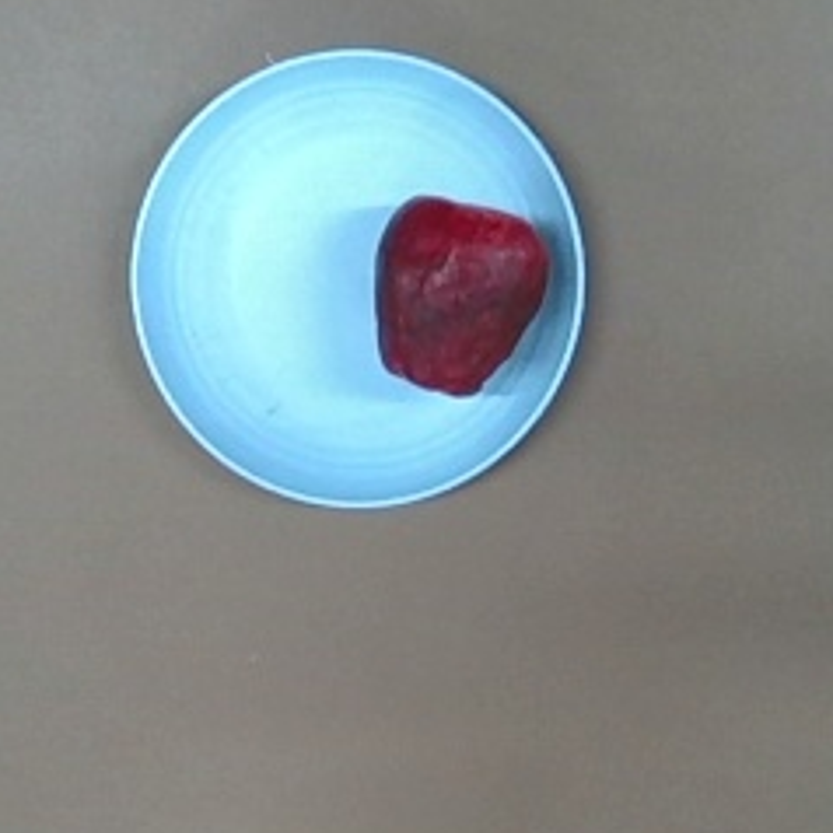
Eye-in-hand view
Q1. What gripper opening do I need for the apple at (460, 295)?
A1. About 6.8 cm

